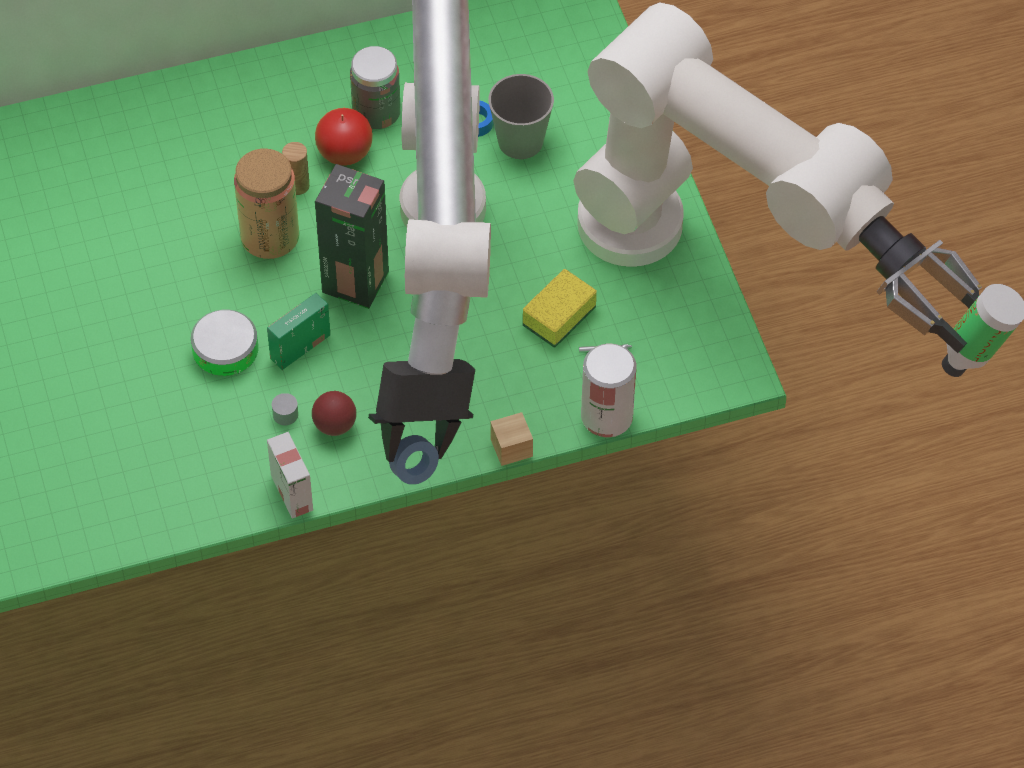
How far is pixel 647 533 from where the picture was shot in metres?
4.565

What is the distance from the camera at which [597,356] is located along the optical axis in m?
3.805

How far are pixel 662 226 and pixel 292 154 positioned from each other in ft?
1.621

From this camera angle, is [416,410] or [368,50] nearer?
[416,410]

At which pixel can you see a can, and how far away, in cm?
(224, 342), 391.9 cm

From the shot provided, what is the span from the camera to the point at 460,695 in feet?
14.484

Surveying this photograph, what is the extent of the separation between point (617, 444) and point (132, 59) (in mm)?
876

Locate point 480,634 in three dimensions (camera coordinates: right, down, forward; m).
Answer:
(-0.046, 0.364, 4.470)

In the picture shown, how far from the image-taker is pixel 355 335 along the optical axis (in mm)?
3968

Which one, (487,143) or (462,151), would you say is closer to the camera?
(462,151)

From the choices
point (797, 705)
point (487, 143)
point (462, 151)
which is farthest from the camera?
point (797, 705)

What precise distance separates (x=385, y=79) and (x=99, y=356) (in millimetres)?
530

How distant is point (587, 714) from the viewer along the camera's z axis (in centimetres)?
439.9

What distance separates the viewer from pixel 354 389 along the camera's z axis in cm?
392.2

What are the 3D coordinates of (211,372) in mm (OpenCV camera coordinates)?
(-384, -15, 3926)

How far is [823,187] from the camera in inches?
144.55

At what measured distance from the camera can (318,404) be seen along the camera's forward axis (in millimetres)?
3850

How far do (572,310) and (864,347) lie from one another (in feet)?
3.054
